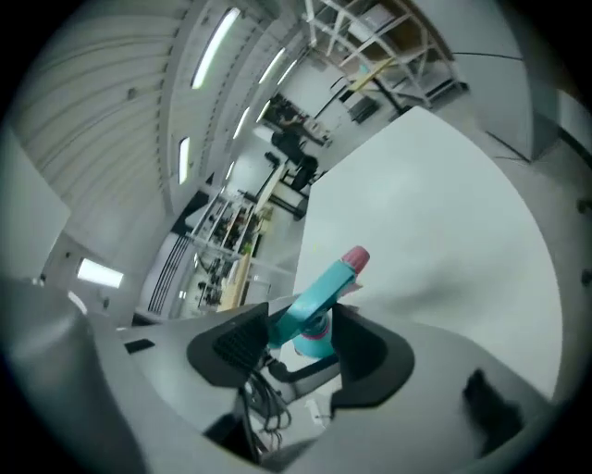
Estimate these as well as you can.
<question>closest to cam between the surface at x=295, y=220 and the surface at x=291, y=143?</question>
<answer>surface at x=291, y=143</answer>
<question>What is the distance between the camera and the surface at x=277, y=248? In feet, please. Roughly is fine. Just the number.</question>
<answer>10</answer>
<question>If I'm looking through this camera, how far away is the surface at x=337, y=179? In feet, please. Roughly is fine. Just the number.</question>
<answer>2</answer>
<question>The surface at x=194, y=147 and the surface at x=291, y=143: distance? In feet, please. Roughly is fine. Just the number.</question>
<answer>10</answer>
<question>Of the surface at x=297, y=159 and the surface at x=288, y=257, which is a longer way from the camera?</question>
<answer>surface at x=288, y=257</answer>
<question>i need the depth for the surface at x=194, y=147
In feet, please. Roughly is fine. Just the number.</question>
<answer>9</answer>
